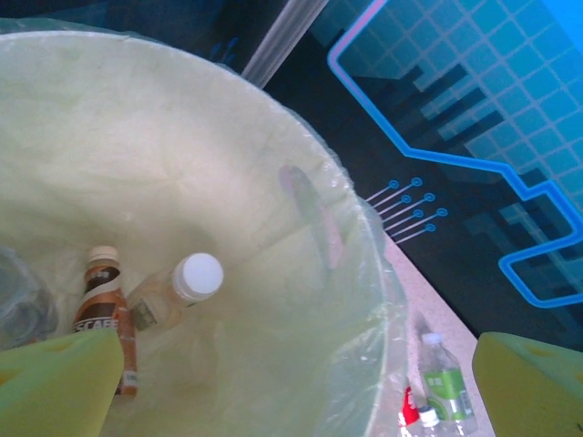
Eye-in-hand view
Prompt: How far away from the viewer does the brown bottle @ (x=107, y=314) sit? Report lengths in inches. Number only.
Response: 13.9

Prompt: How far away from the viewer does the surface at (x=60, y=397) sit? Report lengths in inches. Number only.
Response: 2.8

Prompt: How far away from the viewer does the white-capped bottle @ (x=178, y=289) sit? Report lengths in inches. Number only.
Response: 12.4

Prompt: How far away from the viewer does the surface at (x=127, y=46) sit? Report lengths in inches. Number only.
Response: 7.8

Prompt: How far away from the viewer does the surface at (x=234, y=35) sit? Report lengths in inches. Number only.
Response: 19.3

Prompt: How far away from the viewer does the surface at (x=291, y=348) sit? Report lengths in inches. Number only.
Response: 10.7

